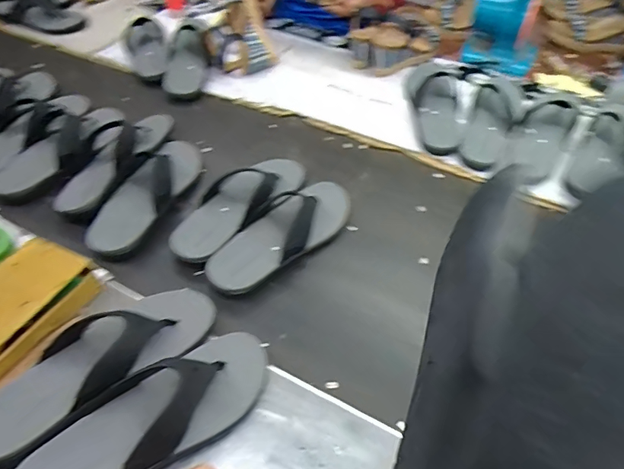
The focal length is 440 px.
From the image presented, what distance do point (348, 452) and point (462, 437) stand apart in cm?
28.8

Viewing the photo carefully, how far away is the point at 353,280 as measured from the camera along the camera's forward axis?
0.69 metres

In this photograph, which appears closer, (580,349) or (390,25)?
(580,349)

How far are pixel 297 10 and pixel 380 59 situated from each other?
427 millimetres

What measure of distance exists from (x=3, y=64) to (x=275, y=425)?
41.08 inches

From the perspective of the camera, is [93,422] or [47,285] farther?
[47,285]

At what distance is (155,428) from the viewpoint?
0.44m

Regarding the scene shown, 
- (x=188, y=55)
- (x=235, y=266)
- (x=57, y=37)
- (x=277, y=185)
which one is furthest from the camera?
(x=57, y=37)

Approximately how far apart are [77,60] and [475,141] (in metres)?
0.96

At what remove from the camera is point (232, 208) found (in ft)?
2.40

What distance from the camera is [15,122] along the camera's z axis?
3.075 ft

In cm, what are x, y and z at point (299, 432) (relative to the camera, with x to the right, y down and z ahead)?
(-1.5, 22.9, 51.6)

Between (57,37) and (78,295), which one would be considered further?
(57,37)

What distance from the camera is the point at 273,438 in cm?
50.9

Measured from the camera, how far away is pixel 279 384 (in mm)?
555

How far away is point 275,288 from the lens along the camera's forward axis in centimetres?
66.6

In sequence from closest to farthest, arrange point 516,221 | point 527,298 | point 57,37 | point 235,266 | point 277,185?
point 527,298, point 516,221, point 235,266, point 277,185, point 57,37

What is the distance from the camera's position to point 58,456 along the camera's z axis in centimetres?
45.3

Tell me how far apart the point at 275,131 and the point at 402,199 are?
0.31 meters

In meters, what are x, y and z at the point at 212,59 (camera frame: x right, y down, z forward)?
(-0.238, -0.421, 1.067)

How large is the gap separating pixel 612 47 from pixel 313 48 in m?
0.86

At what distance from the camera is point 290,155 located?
89.7cm

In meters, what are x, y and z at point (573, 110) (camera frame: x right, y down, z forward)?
(0.561, -0.265, 0.955)
